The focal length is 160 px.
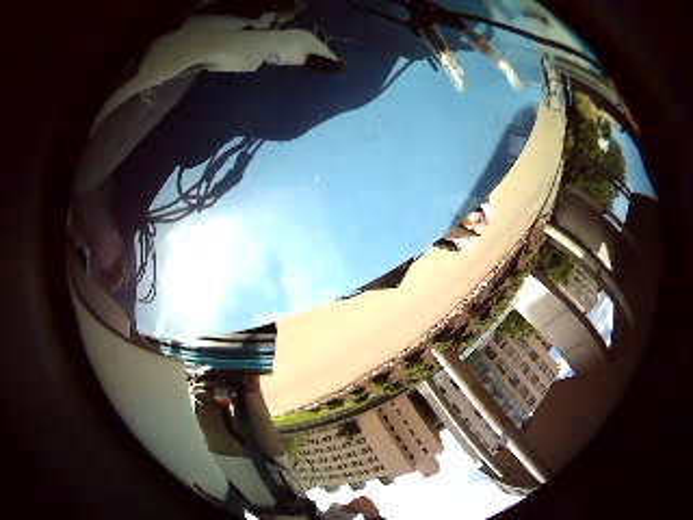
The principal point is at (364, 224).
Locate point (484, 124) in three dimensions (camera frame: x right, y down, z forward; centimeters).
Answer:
(10.5, -9.9, 10.0)

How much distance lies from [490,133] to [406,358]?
4.962 m

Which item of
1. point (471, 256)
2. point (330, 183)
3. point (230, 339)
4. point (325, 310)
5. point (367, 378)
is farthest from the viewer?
point (367, 378)

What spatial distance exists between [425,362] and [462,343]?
136.1 cm

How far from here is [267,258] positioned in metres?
0.088

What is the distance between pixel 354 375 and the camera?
310.8 cm

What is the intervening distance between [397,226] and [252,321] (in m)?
0.140

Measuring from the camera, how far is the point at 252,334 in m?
0.174

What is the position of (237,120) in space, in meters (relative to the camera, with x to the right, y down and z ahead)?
(-0.053, -0.050, 0.047)

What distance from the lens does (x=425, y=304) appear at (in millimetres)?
2244

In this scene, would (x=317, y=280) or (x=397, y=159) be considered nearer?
(x=397, y=159)

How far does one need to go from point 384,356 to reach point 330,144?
12.850 feet

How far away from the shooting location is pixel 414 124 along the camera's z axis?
0.081m

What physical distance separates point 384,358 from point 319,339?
8.163 feet

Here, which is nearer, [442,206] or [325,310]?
[442,206]

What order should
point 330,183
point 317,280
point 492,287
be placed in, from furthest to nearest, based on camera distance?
point 492,287, point 317,280, point 330,183

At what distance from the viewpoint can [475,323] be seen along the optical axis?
414.3cm

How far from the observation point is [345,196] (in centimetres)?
8.9

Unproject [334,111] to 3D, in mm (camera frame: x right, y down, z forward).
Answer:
(-13, -59, 63)

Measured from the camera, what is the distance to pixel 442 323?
3460 mm

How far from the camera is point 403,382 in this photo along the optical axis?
4.150 metres

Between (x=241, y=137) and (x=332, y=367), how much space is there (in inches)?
119.57

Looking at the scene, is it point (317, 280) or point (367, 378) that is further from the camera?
point (367, 378)
